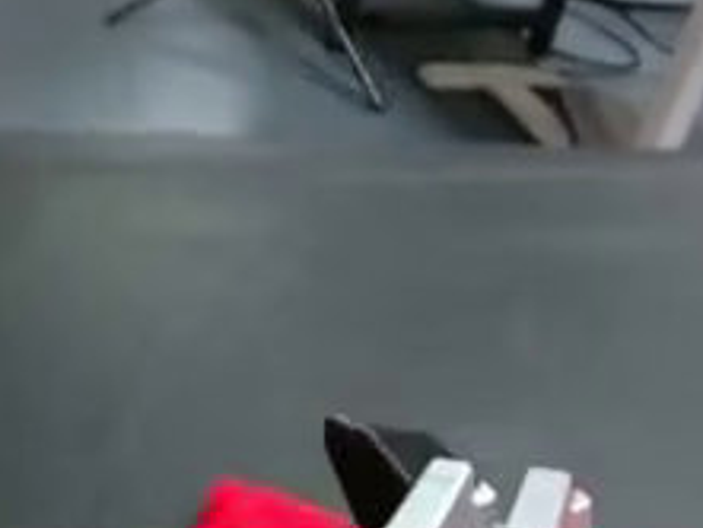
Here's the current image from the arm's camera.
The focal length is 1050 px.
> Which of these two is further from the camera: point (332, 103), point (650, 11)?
point (650, 11)
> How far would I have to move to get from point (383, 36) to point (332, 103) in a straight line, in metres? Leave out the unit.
0.36
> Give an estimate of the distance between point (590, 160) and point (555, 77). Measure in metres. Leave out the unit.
1.98
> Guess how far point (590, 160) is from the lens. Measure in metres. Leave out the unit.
0.48
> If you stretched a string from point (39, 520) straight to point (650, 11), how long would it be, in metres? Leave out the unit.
2.82
